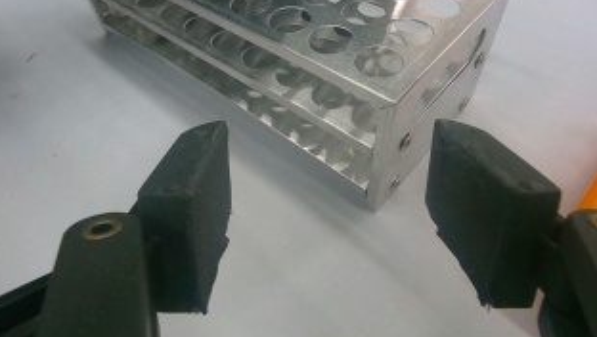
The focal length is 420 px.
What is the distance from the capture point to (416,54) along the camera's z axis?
0.16 m

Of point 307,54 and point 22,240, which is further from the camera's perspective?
point 22,240

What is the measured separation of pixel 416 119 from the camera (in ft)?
0.58

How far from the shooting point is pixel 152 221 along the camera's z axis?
0.08 meters

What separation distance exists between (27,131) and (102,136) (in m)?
0.05

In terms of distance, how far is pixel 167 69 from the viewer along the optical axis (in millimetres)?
277

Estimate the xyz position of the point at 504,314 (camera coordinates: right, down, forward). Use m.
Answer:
(0.084, 0.060, 0.171)

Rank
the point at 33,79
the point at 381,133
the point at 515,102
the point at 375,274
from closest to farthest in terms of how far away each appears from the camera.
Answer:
1. the point at 381,133
2. the point at 375,274
3. the point at 515,102
4. the point at 33,79

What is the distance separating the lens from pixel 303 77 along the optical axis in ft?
0.64

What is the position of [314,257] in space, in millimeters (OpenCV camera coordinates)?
(7, 41, 191)

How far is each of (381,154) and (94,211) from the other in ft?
0.48

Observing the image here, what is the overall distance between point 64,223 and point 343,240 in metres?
0.14

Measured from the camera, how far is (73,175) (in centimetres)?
22.8

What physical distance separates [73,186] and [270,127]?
0.363ft

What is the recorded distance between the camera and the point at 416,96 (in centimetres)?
15.9

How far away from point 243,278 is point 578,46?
0.26m

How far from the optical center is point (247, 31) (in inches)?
7.03

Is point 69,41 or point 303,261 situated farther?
point 69,41

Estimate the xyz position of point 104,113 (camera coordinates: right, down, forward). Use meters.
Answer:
(-0.120, -0.034, 0.256)

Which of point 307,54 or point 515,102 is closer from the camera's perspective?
point 307,54

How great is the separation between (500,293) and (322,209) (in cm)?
12.7

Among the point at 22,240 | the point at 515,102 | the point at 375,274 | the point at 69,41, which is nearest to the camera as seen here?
the point at 375,274

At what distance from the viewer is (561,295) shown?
7.1cm
